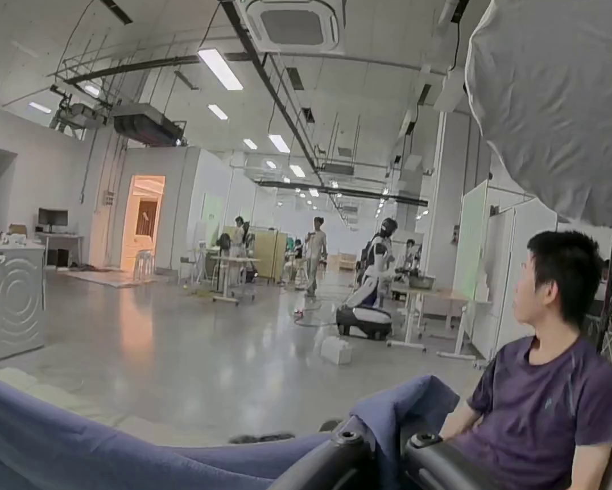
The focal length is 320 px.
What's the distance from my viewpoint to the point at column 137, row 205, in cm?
720.4 cm.
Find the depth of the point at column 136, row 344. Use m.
2.973 m.
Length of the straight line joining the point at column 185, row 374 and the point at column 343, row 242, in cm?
541.3 cm.
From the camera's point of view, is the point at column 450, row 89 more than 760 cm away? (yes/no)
No.
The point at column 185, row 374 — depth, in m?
2.422 m.
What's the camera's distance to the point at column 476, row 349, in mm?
3515 mm.
